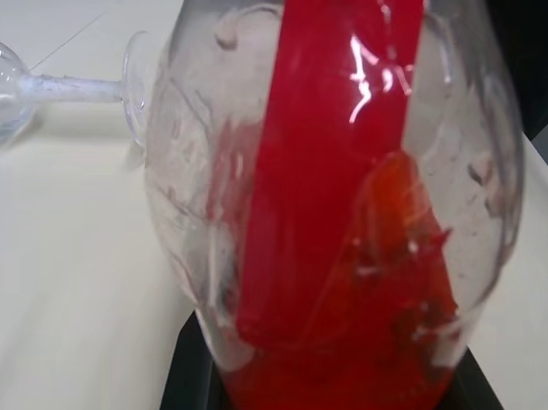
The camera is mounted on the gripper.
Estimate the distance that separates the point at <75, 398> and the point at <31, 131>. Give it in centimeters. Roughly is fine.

20 centimeters.

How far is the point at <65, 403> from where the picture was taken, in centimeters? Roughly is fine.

14 centimeters.

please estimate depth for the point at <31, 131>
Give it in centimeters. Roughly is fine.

26 centimeters.

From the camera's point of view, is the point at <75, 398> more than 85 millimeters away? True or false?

True.

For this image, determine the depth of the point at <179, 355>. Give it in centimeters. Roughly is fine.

6 centimeters.

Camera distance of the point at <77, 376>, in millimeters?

143 millimeters.

